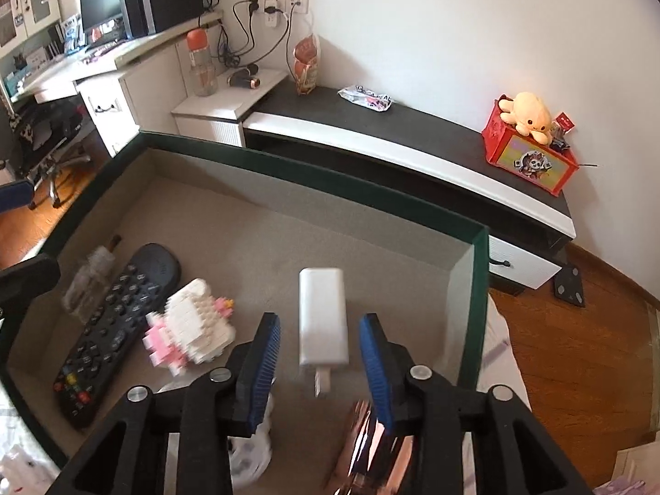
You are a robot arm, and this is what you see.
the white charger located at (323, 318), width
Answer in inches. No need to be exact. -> Approximately 1 inch
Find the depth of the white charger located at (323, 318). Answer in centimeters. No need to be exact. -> Approximately 13 centimeters
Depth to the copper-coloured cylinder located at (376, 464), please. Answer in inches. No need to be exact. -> Approximately 4 inches
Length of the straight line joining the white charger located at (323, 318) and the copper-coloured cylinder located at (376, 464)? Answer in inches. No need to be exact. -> Approximately 3 inches
